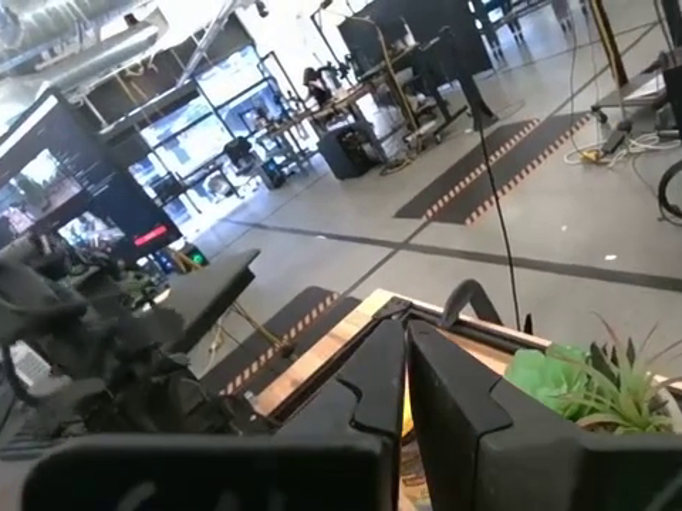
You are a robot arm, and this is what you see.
Prompt: Which of these is closer to the viewer: the point at (567,268) or the point at (317,175)?
Response: The point at (567,268)

Prompt: Between the point at (273,108) and the point at (267,307), which is at greater depth?
Response: The point at (273,108)

Prompt: For this image, determine the depth of the point at (340,112).
Response: About 5.65 meters

Prompt: Is the point at (14,134) nearer the camera than the point at (444,222), or is it the reverse?
Response: The point at (14,134)

Prompt: Measure the straight-line distance from the point at (567,268) to the point at (14,134).
Response: About 2.13 meters

